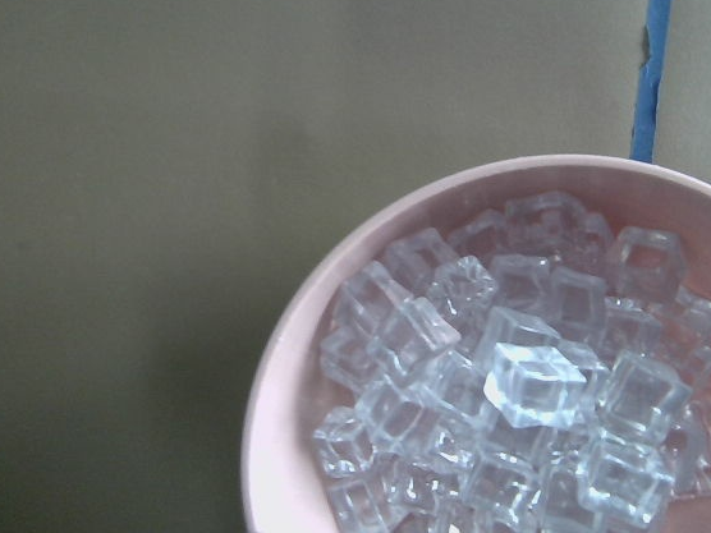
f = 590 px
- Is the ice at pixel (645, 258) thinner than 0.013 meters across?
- No
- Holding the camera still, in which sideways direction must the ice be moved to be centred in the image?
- Left
